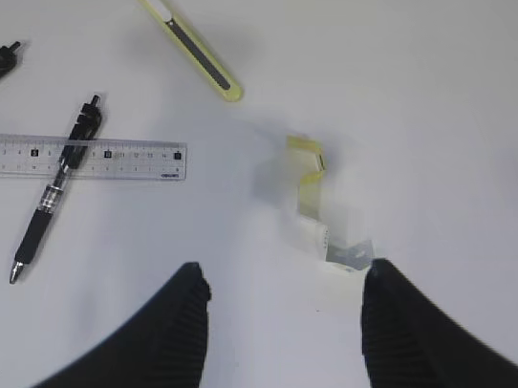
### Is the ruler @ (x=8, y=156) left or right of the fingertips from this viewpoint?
left

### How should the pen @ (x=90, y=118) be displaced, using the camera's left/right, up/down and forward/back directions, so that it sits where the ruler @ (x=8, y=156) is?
5.2 cm to the left, 2.9 cm down and 1.4 cm back

